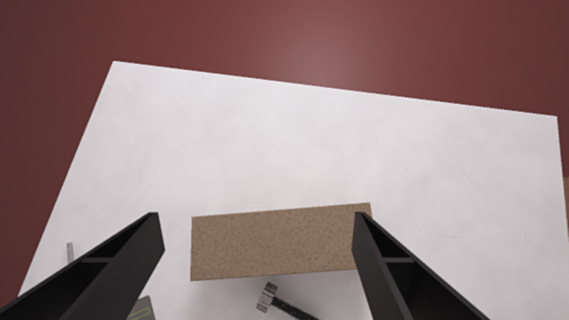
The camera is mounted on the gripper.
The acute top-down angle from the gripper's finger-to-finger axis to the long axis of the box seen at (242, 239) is 4°.
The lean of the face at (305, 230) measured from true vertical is 90°.
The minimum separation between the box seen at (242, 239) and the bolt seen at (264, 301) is 1 centimeter.
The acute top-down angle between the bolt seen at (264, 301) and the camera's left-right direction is 25°.
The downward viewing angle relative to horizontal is 73°.
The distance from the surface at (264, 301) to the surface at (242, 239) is 7 centimeters.
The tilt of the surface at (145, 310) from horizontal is 0°.
